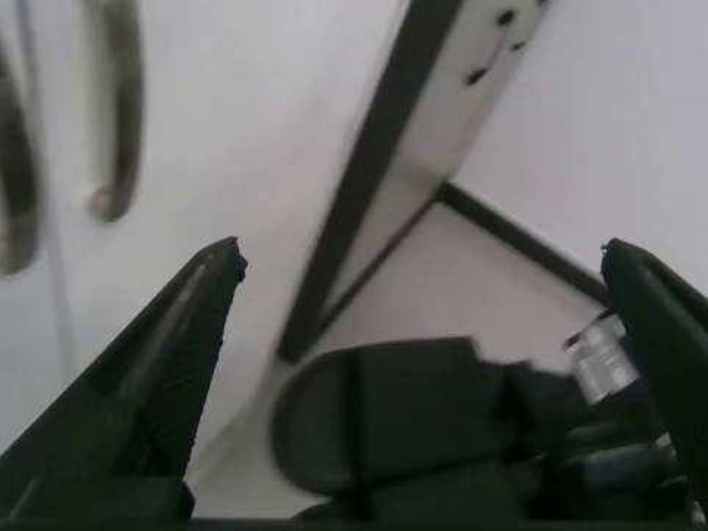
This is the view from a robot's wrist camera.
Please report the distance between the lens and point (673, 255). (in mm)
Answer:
1019 mm
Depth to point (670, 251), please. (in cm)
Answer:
101.8 cm
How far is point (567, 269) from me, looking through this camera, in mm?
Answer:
1105 mm
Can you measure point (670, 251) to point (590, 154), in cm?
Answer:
29.1 cm
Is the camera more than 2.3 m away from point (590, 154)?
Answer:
no
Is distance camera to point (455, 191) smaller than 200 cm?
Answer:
yes
